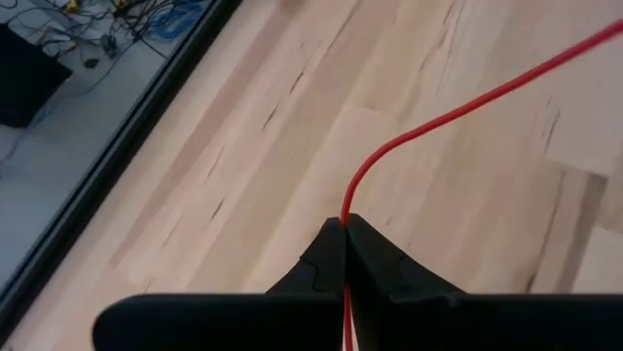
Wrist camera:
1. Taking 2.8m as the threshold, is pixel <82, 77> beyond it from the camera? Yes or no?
No
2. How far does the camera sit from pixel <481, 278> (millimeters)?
About 184mm
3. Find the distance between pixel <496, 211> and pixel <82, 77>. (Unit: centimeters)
About 242cm
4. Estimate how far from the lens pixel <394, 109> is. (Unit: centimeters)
About 24cm
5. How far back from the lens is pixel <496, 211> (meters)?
About 0.19m
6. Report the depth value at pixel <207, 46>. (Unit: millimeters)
About 347mm
